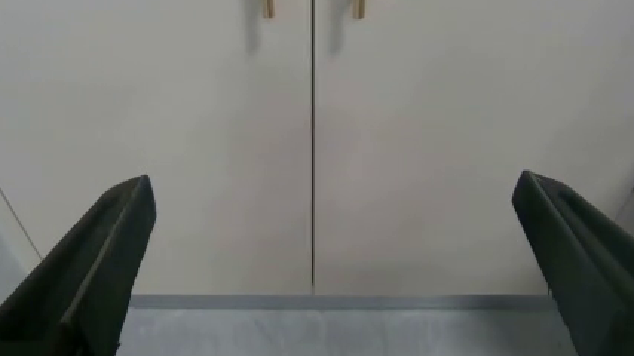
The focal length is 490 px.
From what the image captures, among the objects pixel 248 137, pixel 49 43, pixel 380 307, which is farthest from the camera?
pixel 380 307

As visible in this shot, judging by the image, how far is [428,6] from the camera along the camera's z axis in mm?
451

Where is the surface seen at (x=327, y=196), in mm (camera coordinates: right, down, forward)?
(12, 23, 595)

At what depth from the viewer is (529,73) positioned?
1.633ft

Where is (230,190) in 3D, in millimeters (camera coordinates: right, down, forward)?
(-104, 15, 582)

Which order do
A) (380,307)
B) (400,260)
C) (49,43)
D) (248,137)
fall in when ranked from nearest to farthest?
(49,43) → (248,137) → (400,260) → (380,307)

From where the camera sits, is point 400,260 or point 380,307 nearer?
point 400,260

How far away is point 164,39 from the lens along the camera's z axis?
1.502 feet

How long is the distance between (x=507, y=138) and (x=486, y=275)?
24.7 centimetres

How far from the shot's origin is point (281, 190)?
586 millimetres

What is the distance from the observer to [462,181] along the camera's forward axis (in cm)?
58.9

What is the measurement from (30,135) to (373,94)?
369 mm

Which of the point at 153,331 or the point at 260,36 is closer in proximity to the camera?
the point at 260,36

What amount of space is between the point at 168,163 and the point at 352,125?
0.696 ft

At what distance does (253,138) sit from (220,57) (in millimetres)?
99

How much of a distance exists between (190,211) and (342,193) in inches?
7.45

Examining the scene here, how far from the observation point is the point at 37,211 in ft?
1.926

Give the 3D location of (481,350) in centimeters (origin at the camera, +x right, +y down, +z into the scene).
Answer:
(26.4, 27.7, 76.6)

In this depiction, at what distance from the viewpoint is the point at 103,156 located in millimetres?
540

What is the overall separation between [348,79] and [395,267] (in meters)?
0.310

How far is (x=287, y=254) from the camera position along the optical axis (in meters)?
0.661

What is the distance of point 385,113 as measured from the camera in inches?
20.56

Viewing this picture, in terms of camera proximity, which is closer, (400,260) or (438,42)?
(438,42)
